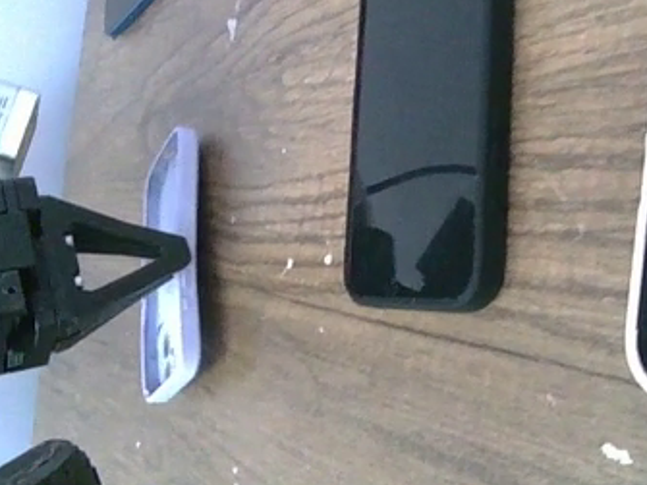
| distance from camera to pixel (435, 288) | 24.9 cm. |
| range to pixel (464, 356) | 25.2 cm. |
| estimated depth of pixel (221, 64) | 44.8 cm. |
| which farther pixel (603, 227) vs pixel (356, 267) | Pixel (356, 267). |
